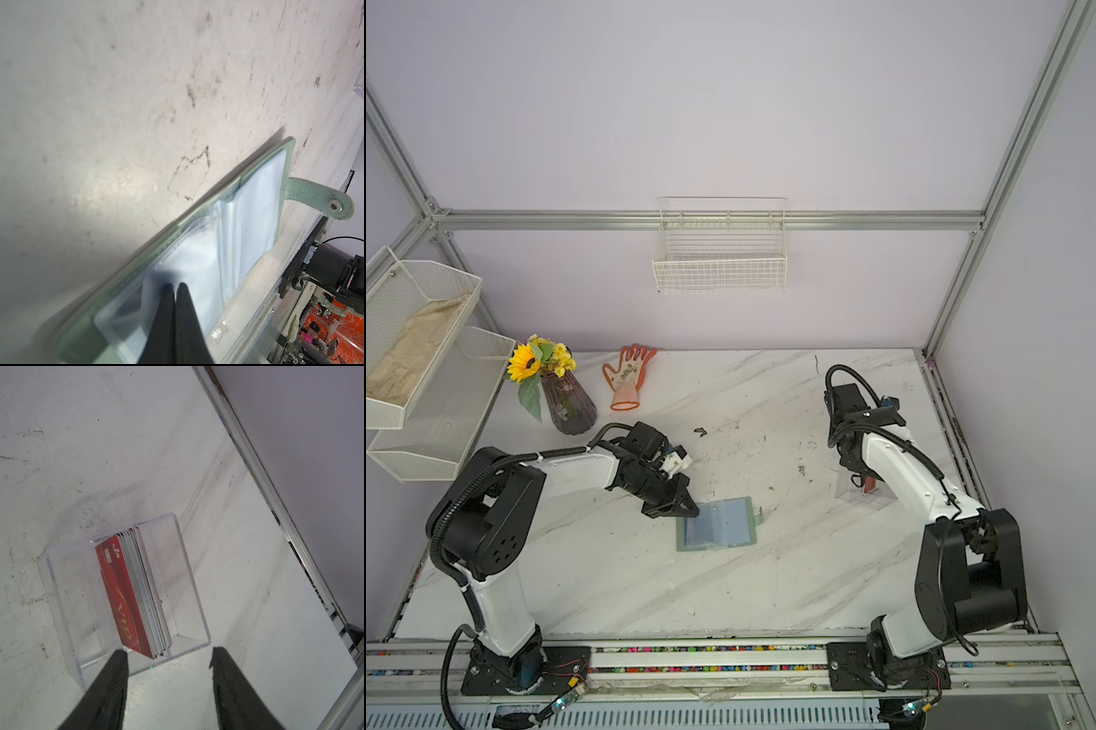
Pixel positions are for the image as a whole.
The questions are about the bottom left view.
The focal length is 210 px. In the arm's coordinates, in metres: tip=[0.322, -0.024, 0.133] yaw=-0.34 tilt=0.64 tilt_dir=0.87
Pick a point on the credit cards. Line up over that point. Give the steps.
Credit cards: at (148, 593)
Going straight down, the gripper lands at: (150, 630)
Error right in the picture ~ -0.002 m
Error up in the picture ~ 0.025 m
Picture right, in the arm's axes = (cos(yaw), sin(yaw)) = (cos(-0.34), sin(-0.34)) = (0.943, -0.333)
Picture up, in the arm's axes = (-sin(yaw), cos(yaw)) = (0.333, 0.943)
Move = error right * picture right + error up * picture up = -0.002 * (0.943, -0.333) + 0.025 * (0.333, 0.943) = (0.006, 0.024) m
New position = tip + move = (0.322, -0.024) + (0.006, 0.024) = (0.328, 0.000) m
Distance to move = sqrt(0.006**2 + 0.024**2) = 0.025 m
Lined up before the move (within 0.02 m)? 0.025 >= 0.02, so no
